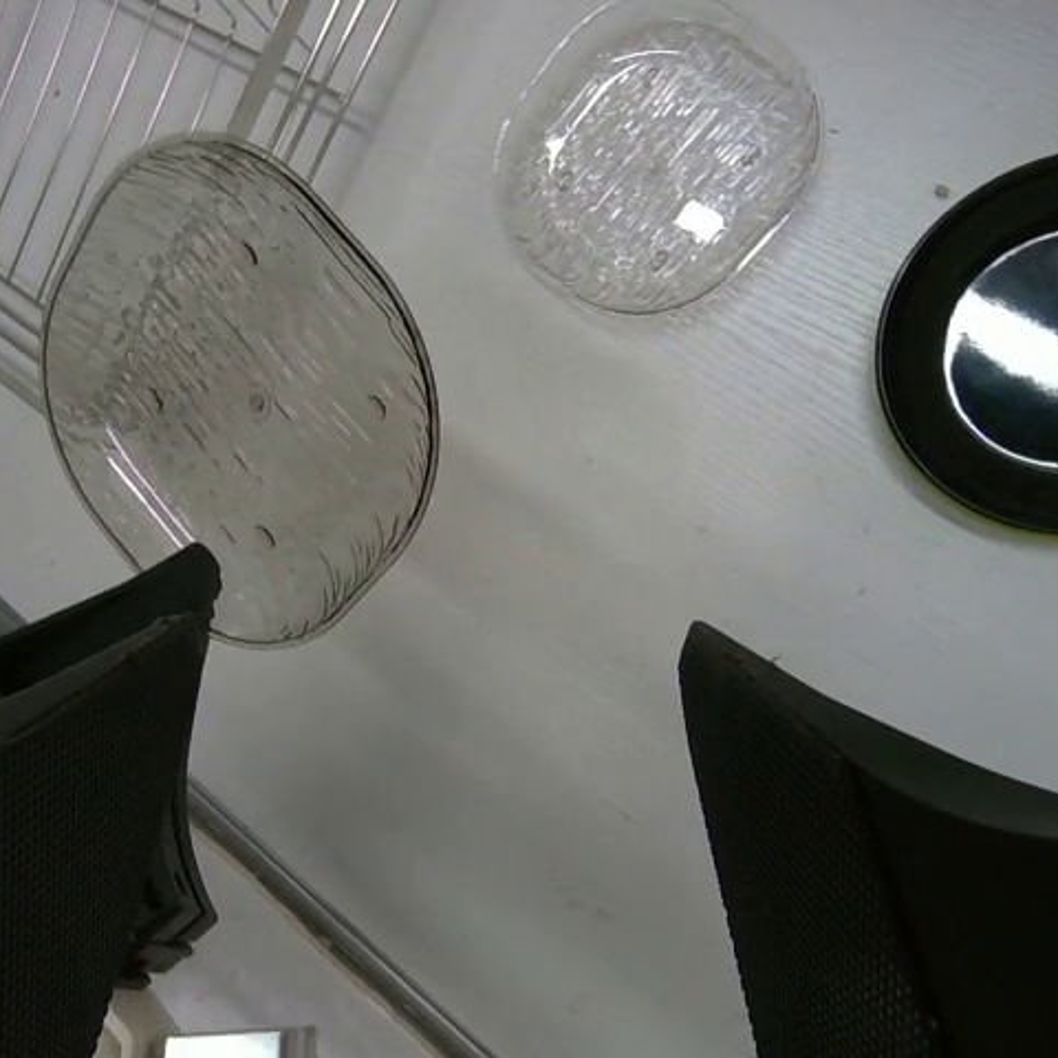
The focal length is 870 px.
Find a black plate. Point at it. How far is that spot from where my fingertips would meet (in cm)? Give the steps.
Where the fingertips would meet: pixel (437, 638), depth ≈ 14.9 cm
Black plate: pixel (1030, 325), depth ≈ 34.8 cm
Forward = object depth - fingertip depth = 34.8 - 14.9 = 19.9 cm
Right of the fingertips ≈ 23.3 cm
Down from the fingertips ≈ -10.5 cm
Distance = √(forward² + right² + down²) = √(19.9² + 23.3² + (-10.5)²) = 32.4 cm
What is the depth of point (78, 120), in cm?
55.8
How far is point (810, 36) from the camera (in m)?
0.40
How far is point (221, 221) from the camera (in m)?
0.24
